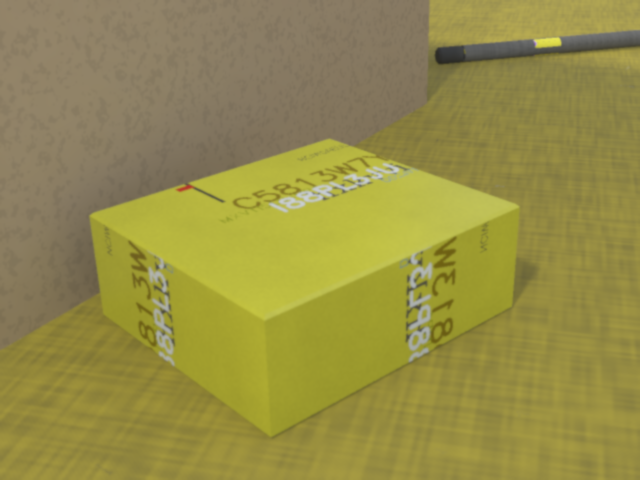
Find the distance between the box seen at (304, 275) and the surface at (399, 197). Answer in cm. Reply in plain English.
It's about 4.8 cm.
Could you estimate how far the box seen at (304, 275) is from the camera in cm? Reply in plain English.
Estimated at 19.8 cm.
Could you check which is nearer to the camera, the surface at (609, 43) or the surface at (445, 419)? Reply in plain English.
The surface at (445, 419) is nearer.
Work out whether the surface at (563, 344) or the surface at (241, 136) is the more distant one. Reply in plain English.
Looks like the surface at (241, 136).
Which one's further back, the surface at (399, 197) or the surface at (207, 328)? Reply in plain English.
I'd go with the surface at (399, 197).
Is the gap between the camera and the surface at (297, 254) smaller than 40 cm? Answer yes or no.
yes
